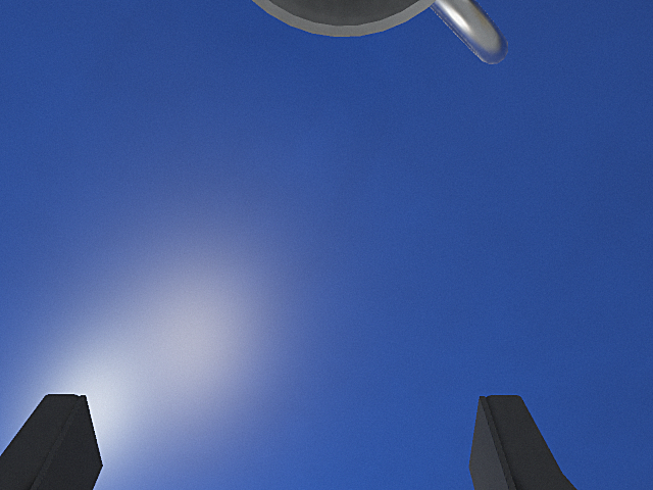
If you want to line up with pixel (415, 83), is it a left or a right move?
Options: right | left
right
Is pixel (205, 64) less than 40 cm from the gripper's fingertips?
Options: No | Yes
Yes
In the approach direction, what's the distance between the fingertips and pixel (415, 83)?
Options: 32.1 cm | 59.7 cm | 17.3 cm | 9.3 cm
17.3 cm
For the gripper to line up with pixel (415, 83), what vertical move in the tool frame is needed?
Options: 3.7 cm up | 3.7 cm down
3.7 cm up
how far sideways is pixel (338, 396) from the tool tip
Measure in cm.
1.5 cm to the right.
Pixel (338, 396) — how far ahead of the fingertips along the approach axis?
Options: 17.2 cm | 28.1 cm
17.2 cm
